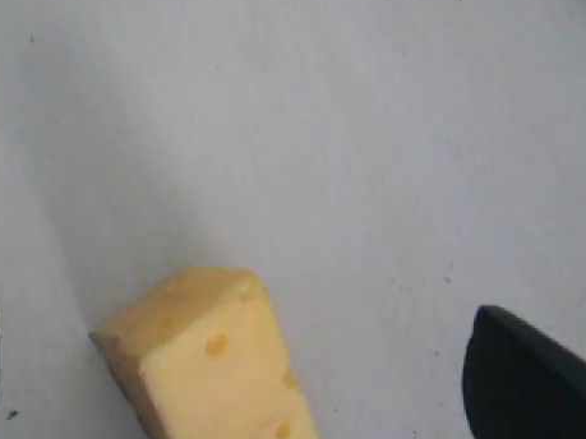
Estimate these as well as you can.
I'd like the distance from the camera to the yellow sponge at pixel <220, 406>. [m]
0.13 meters.
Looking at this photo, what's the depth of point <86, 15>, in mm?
196 millimeters.
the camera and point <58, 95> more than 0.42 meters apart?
No.
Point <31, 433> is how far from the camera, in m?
0.15 meters.
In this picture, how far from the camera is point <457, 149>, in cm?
22 centimeters.
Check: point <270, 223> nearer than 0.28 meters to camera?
Yes.
